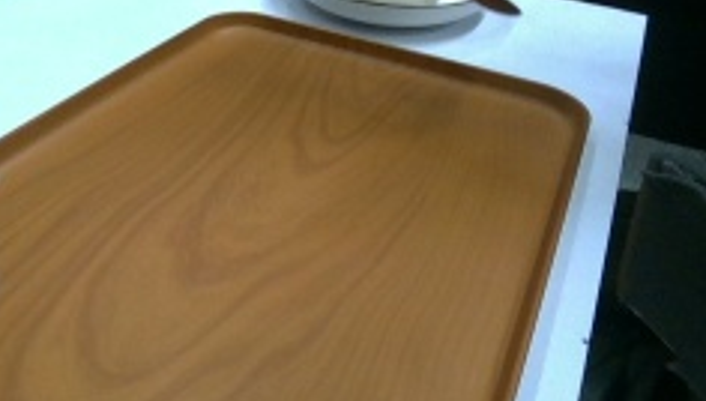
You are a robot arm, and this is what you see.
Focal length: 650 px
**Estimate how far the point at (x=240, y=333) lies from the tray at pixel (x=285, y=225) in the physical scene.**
roughly 6.8 cm

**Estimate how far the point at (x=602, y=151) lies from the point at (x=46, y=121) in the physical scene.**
roughly 31.7 cm

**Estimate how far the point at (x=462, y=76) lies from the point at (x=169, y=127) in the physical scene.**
roughly 19.9 cm

